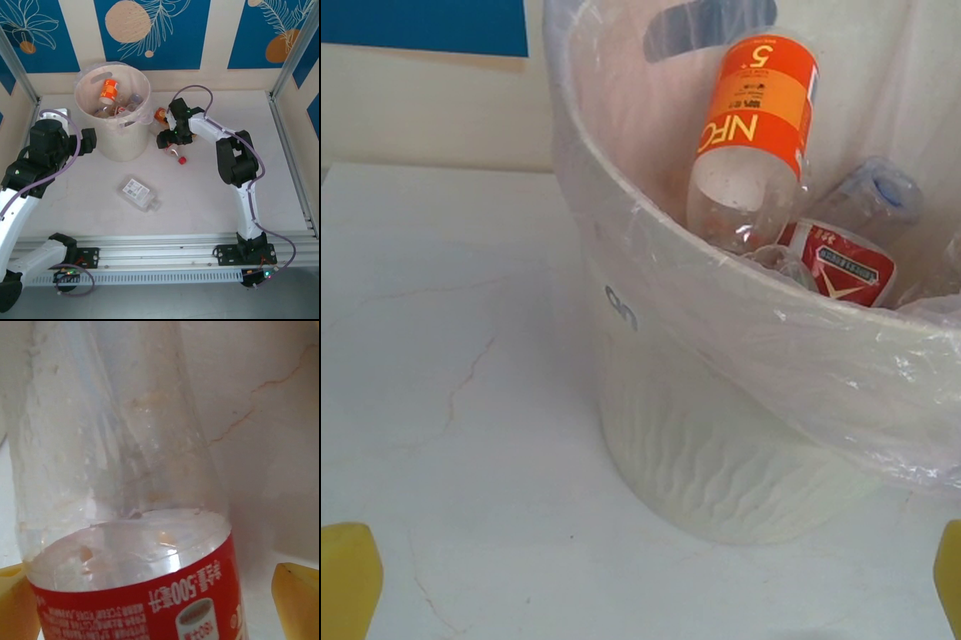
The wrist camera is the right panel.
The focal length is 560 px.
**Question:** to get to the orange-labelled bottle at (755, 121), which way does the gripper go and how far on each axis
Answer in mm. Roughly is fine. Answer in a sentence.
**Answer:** Move the gripper 51 mm to the right, 50 mm up and 235 mm forward.

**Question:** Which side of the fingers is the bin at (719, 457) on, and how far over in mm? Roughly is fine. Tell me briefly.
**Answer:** Around 31 mm to the right.

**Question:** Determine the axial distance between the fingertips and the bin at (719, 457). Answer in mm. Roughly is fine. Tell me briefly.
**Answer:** Something like 148 mm.

